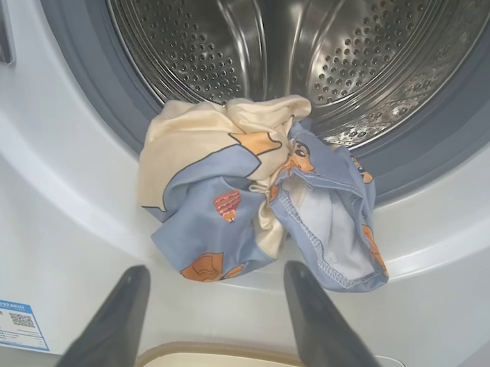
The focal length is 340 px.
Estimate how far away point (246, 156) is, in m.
0.235
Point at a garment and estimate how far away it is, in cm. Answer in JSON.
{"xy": [234, 190], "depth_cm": 23.5}
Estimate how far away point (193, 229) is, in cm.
24.1
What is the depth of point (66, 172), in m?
0.301
